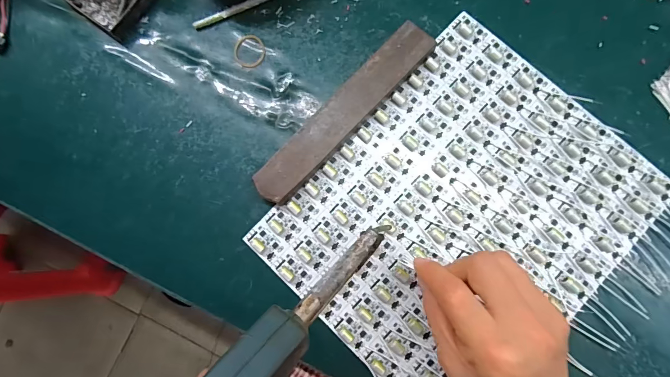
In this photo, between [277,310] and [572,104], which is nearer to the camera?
[277,310]

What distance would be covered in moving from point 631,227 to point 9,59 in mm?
585

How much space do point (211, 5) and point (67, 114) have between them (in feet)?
0.56

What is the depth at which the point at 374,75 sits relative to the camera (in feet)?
0.96

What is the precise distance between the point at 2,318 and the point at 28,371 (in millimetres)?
190

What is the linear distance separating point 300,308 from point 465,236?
0.529 feet

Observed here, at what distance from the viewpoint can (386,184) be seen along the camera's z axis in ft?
0.97

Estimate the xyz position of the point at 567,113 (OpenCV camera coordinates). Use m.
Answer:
(0.206, -0.067, 0.300)

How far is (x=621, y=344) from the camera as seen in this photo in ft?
0.88

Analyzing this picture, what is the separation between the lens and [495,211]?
0.950 ft

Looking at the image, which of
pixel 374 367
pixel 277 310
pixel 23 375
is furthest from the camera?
pixel 23 375

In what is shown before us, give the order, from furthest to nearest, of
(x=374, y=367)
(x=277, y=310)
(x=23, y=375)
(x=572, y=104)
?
(x=23, y=375) > (x=572, y=104) > (x=374, y=367) > (x=277, y=310)

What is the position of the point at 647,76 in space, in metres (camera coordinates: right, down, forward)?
(0.280, -0.100, 0.303)

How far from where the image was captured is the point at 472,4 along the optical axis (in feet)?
1.04

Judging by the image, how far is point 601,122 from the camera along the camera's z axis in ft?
0.98

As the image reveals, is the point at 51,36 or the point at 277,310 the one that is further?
the point at 51,36

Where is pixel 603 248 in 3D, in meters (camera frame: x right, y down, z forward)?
(0.224, 0.050, 0.281)

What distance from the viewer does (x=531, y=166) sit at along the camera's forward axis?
0.29 m

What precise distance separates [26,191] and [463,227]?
391 mm

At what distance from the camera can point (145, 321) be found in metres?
1.03

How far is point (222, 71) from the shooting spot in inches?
12.56

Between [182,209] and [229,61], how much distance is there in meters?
0.14
